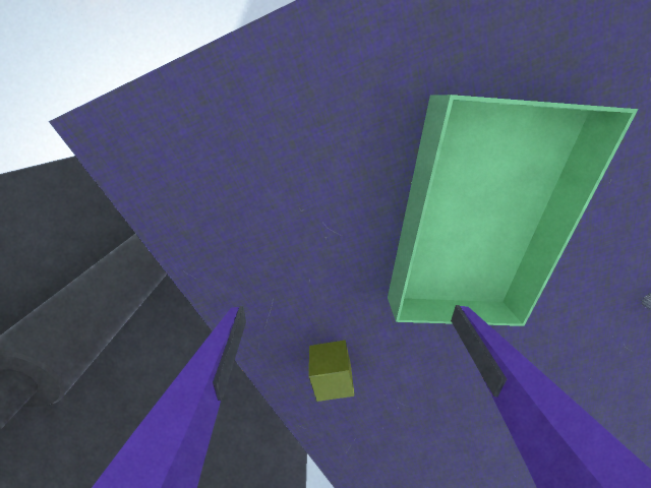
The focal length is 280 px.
Q1. does the tray located at column 496, row 203 exceed 10 cm in distance from the camera
(yes/no)
A1. Yes.

Q2. does the spot at pixel column 205, row 281 exceed 10 cm in distance from the camera
(yes/no)
A2. Yes.

Q3. does the cube located at column 331, row 371 exceed 20 cm in distance from the camera
(yes/no)
A3. Yes.

Q4. does the spot at pixel column 182, row 360 exceed 100 cm in distance from the camera
(yes/no)
A4. No.

Q5. does the spot at pixel column 304, row 357 exceed 70 cm in distance from the camera
(yes/no)
A5. No.

Q6. does the spot at pixel column 308, row 333 exceed 19 cm in distance from the camera
(yes/no)
A6. Yes.

